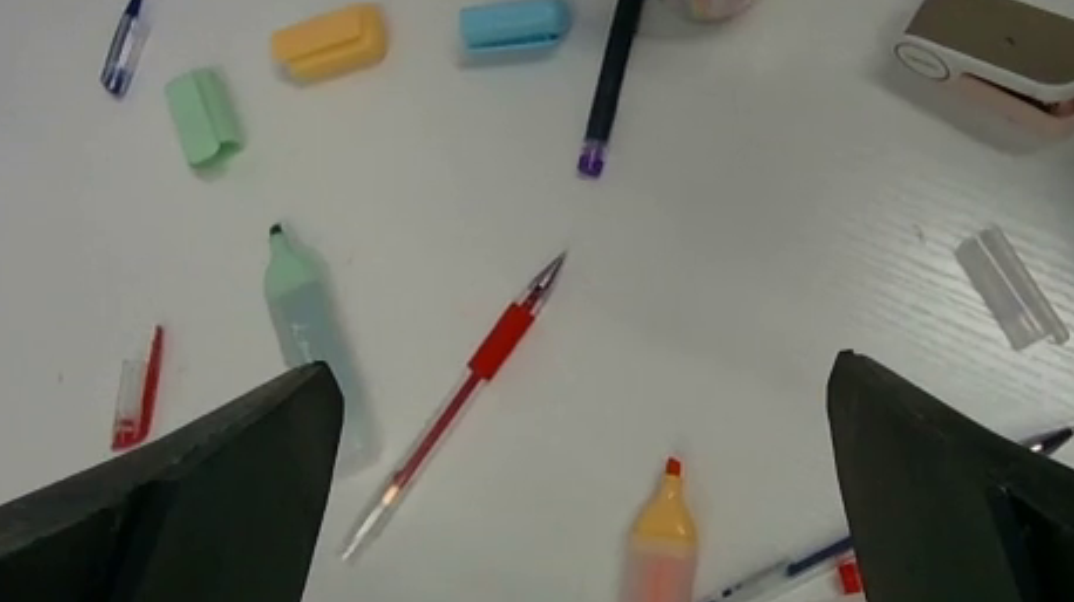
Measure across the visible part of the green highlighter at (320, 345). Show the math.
Real size: about 2.4 cm
Edges: (285, 357), (343, 338)
Size in pixels = sqrt((343 - 285)^2 + (357 - 338)^2) = 61 px
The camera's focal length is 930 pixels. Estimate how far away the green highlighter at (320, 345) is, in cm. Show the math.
Depth = focal length * real size / size in pixels = 930 * 2.4 / 61 = 36.6 cm
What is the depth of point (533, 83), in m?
0.360
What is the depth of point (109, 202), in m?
0.391
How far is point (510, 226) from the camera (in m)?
0.348
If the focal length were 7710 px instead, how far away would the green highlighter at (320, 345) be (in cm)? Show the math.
Depth = focal length * real size / size in pixels = 7710 * 2.4 / 61 = 303.3 cm
